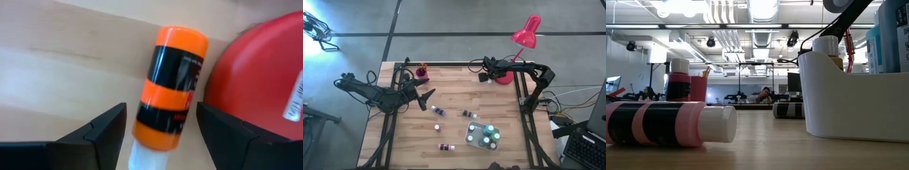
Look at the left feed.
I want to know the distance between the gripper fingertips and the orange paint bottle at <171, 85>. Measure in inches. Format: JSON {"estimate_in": 1.1}
